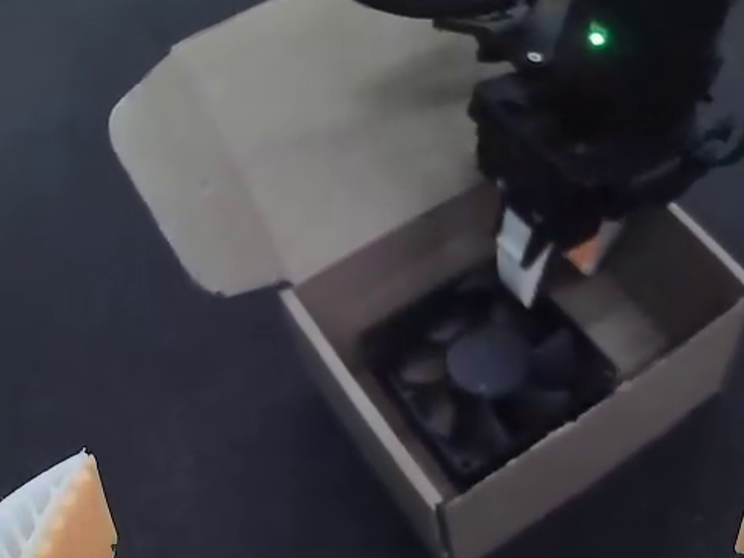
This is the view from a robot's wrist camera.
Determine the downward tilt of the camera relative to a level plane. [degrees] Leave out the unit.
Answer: 52
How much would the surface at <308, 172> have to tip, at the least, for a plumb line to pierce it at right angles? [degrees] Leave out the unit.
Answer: 36
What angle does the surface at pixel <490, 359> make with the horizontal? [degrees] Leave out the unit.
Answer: 5
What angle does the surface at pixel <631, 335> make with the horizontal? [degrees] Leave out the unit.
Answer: 1
